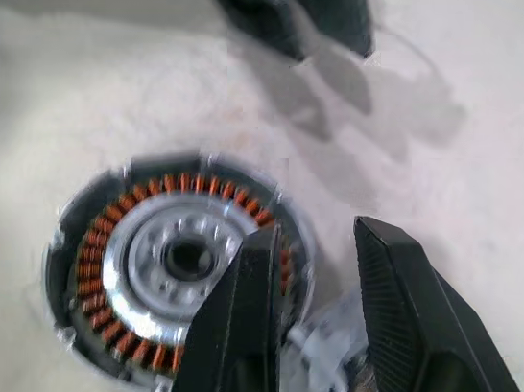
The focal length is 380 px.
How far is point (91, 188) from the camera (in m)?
0.15
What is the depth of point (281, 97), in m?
0.22
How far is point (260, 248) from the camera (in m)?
0.08
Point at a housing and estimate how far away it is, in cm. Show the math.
Location: (178, 266)
Endpoints: (55, 330), (290, 200)
Apparent size = √((290 - 55)² + (330 - 200)²) = 269 px
Physical size ≈ 9.5 cm
Distance = focal length · physical size / apparent size = 380 · 9.5 / 269 = 13.4 cm
